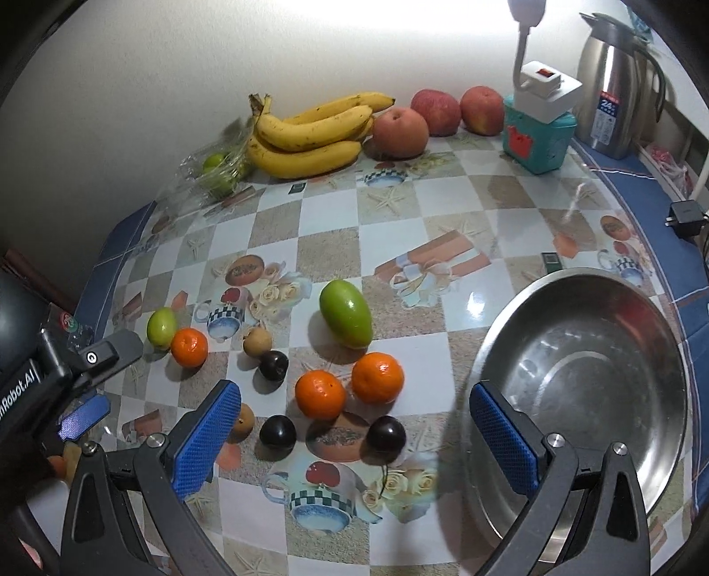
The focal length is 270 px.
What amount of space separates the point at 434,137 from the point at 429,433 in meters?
0.380

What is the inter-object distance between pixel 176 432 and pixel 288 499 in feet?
0.494

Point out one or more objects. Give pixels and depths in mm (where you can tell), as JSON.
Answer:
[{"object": "green mango", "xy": [346, 313], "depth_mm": 198}, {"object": "steel bowl", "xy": [590, 390]}]

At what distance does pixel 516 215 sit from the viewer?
236mm

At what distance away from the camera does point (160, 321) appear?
9.74 inches

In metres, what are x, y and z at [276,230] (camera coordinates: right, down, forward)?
(-0.089, -0.086, 0.301)

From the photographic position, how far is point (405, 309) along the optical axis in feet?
0.731

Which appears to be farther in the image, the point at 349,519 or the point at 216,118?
the point at 216,118

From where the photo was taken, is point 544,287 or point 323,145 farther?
point 323,145

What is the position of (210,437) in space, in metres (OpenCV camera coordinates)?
(-0.050, 0.046, 0.077)

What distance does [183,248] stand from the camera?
1.115 feet

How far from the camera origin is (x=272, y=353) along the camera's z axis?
0.692 feet

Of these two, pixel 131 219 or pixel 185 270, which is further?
pixel 131 219

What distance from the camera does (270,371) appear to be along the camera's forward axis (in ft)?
0.675

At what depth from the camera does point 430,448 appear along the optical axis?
0.169m

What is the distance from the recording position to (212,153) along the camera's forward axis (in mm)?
406

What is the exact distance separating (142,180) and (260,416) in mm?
614

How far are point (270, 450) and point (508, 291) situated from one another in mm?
239
